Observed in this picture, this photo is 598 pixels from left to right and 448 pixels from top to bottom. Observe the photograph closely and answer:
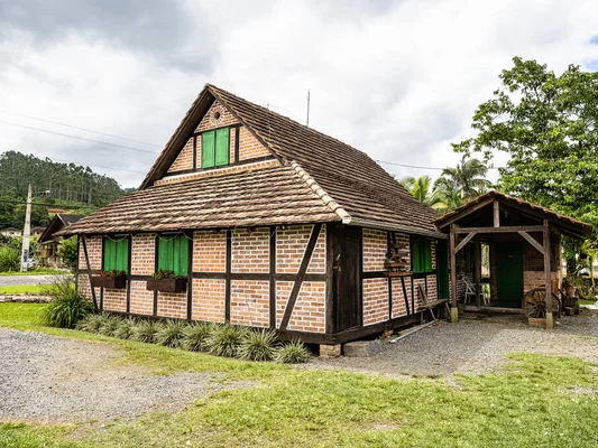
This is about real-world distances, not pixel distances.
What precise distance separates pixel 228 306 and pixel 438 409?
5132 mm

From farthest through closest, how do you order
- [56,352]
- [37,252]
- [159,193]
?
[37,252], [159,193], [56,352]

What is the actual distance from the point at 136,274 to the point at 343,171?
6111mm

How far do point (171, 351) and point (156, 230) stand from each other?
2.79 meters

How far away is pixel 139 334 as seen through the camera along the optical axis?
949 cm

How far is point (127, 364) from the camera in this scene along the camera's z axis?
7.23 m

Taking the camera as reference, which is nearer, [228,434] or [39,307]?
[228,434]

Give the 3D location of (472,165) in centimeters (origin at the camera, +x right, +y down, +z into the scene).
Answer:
(1427, -483, 3482)

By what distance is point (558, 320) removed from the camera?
11.4 m

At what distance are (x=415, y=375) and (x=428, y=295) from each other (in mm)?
5613

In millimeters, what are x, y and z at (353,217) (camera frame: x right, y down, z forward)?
(944, -106, 7313)

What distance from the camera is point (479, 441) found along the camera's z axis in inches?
153

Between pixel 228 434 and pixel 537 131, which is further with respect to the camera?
pixel 537 131

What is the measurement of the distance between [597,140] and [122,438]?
60.0 feet

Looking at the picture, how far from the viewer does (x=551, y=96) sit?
17.6 m

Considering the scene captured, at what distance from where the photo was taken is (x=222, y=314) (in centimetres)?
894

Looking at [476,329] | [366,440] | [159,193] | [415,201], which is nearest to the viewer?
[366,440]

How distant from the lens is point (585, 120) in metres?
16.5

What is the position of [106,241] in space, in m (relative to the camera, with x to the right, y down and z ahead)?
(-5.22, 0.47, 11.66)

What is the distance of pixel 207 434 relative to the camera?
13.7 ft

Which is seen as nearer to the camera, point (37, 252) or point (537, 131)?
point (537, 131)

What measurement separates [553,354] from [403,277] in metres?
3.49

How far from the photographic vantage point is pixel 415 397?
5172 millimetres
